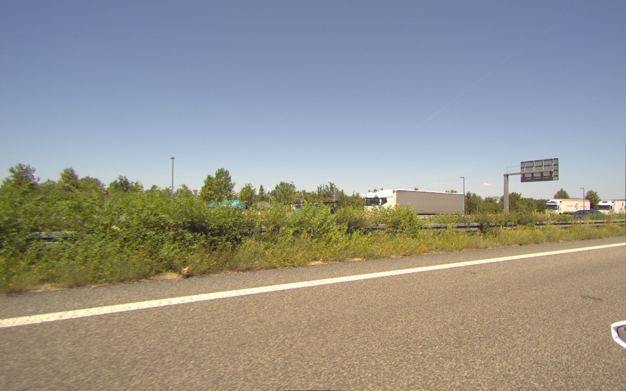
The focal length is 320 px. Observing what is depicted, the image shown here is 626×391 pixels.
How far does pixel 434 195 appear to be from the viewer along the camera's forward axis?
44.8 metres

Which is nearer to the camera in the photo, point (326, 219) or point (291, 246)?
point (291, 246)

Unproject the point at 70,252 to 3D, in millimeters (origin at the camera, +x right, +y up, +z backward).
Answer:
(-4445, -951, -5838)

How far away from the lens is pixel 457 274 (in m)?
6.58

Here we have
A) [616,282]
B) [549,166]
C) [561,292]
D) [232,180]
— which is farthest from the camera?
[232,180]

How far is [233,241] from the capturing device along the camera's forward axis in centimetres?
754

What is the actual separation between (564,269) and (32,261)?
10583 mm

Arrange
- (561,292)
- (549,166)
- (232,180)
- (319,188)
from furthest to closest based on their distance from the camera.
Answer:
(232,180) > (319,188) > (549,166) > (561,292)

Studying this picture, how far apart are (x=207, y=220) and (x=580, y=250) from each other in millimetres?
11294

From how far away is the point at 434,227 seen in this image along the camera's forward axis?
11.4 meters

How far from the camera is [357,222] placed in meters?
9.58

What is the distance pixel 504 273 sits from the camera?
6763mm

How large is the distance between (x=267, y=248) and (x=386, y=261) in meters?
2.85

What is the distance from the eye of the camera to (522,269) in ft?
23.0

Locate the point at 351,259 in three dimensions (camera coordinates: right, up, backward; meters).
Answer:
(0.89, -1.44, -7.76)

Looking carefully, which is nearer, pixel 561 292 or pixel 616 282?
pixel 561 292

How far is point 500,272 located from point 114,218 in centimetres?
807

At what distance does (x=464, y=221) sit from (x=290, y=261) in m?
8.27

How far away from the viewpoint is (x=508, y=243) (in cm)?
1131

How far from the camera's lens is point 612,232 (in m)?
16.5

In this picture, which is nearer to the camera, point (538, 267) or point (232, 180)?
point (538, 267)

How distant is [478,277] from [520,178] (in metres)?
50.5

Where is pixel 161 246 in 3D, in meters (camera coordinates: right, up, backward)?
(-3.18, -0.97, -6.65)
